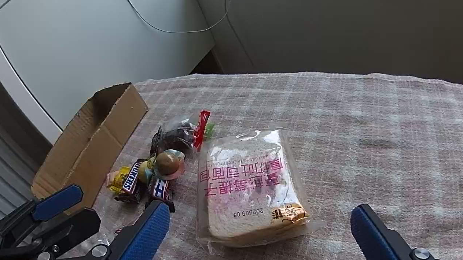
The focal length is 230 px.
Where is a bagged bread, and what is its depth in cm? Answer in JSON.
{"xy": [252, 201], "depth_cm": 17.2}
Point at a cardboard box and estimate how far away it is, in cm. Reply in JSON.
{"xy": [88, 146], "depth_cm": 25.9}
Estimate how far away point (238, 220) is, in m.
0.162
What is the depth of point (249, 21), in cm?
68.1
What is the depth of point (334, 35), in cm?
61.1
